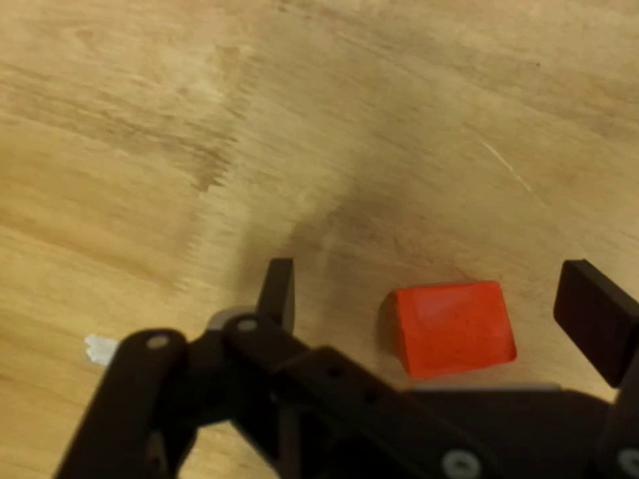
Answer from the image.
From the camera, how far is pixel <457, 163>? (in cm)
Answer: about 19.3 cm
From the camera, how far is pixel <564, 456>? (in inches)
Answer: about 3.0 in
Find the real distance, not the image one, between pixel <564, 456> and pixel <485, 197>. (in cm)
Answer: about 13.2 cm
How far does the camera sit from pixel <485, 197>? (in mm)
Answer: about 195 mm
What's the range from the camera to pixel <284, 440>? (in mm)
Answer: about 98 mm
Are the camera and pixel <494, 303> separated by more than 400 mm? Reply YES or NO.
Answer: NO
